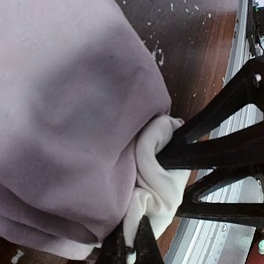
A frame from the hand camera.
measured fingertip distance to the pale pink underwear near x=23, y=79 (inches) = 3.0
